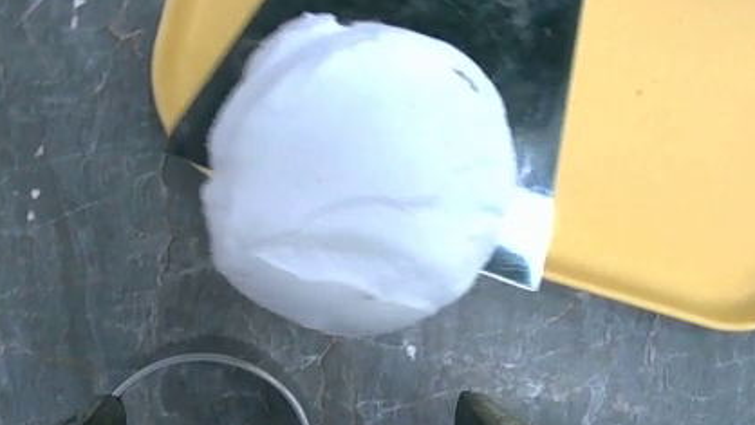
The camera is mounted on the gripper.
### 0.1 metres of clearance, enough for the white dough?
yes

